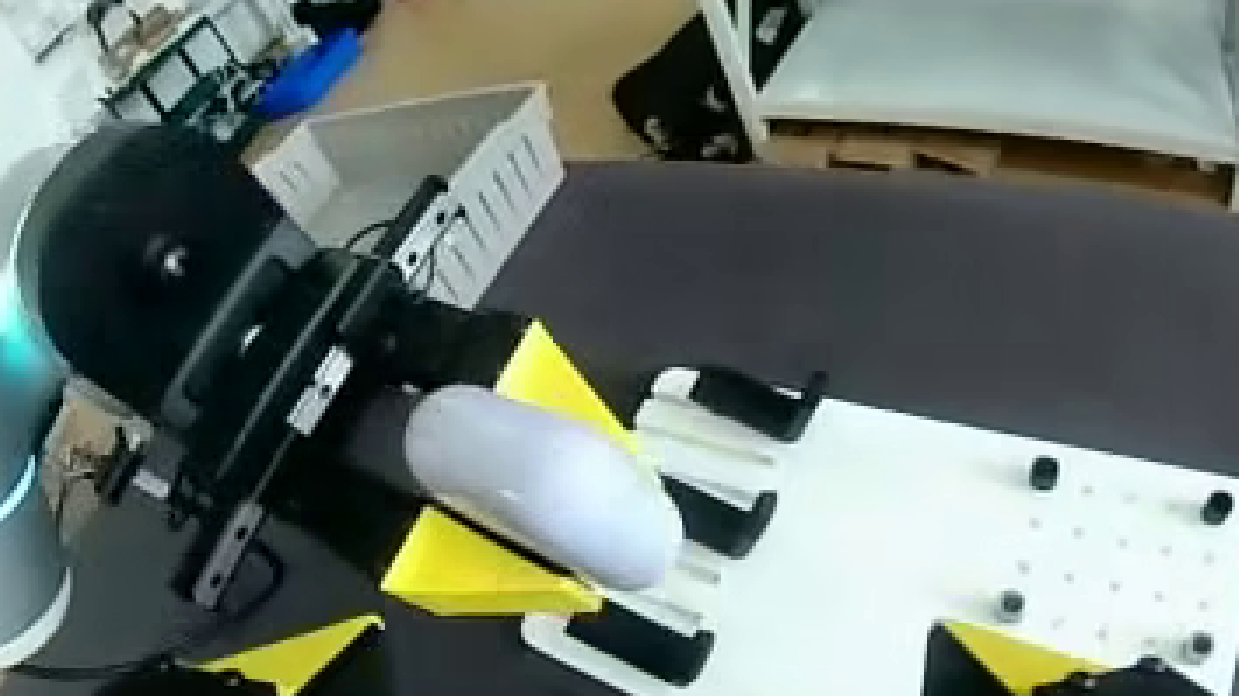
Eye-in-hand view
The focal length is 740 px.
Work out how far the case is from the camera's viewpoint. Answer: 12.6 cm
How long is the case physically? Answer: 5.8 cm
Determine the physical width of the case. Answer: 2.5 cm
